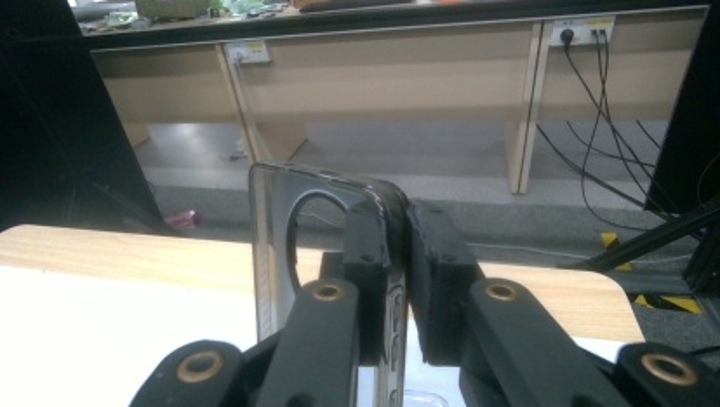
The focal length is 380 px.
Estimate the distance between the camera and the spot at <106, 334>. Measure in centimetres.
34 centimeters
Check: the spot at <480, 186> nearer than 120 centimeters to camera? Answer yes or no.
no
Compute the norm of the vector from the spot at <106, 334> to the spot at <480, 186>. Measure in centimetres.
153 centimeters
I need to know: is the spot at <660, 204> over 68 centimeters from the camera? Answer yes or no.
yes
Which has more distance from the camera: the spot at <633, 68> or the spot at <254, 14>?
the spot at <254, 14>
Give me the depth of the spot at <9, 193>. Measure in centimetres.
122 centimeters
